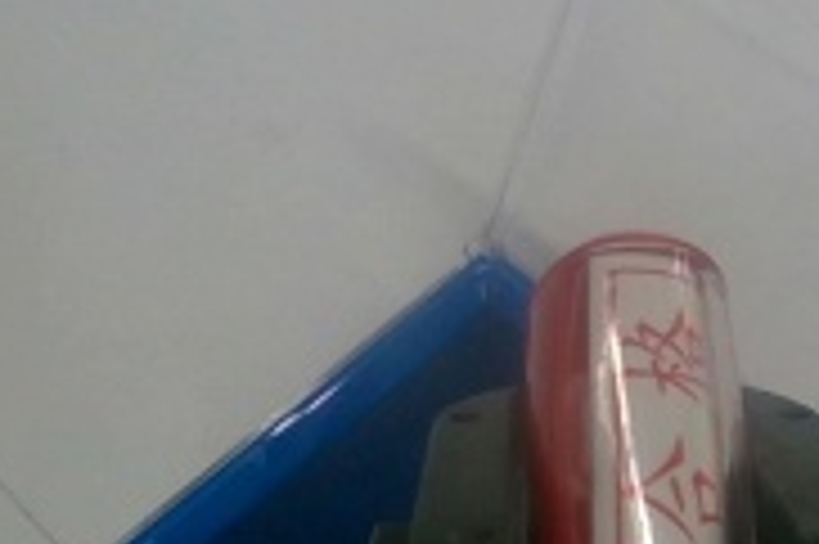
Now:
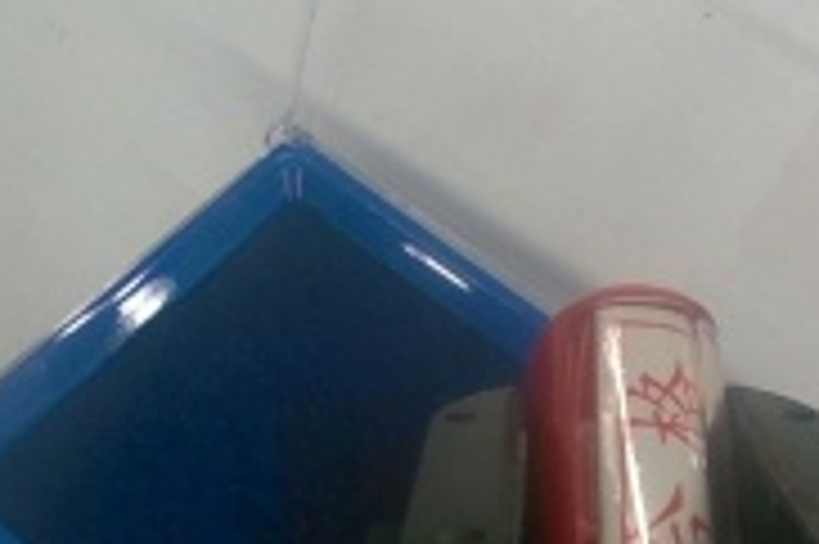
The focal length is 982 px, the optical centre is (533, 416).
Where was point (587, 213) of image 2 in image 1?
[755, 328]
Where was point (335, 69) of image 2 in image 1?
[523, 182]
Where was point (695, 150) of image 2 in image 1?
out of view
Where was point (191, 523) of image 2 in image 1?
out of view
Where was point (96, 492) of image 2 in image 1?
out of view
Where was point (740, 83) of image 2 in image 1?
out of view
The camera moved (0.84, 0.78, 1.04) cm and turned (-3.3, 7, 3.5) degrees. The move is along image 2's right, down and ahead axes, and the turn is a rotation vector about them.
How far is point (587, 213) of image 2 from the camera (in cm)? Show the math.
Same point in image 1: (755, 328)
Lens distortion: small
With the camera's turn undone = (755, 328) rotated by (3.3, -7, -3.5) degrees = (625, 263)
Parallax in y = 263 − 213 = 50 px
Pixels from centre = 263 − 416 = -153 px
Depth = (focal length × move down − pixels from centre × move ahead) / parallax = (982 × 0.78 − (-153) × 1.04) / 50 = (765.96 − (-159.12)) / 50 = 925.08 / 50 = 18.5 cm
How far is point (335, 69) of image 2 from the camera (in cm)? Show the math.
Same point in image 1: (523, 182)
Lens distortion: small
With the camera's turn undone = (523, 182) rotated by (3.3, -7, -3.5) degrees = (385, 123)
Parallax in y = 123 − 69 = 54 px
Pixels from centre = 123 − 416 = -293 px
Depth = (focal length × move down − pixels from centre × move ahead) / parallax = (982 × 0.78 − (-293) × 1.04) / 54 = (765.96 − (-304.72)) / 54 = 1070.68 / 54 = 19.8 cm
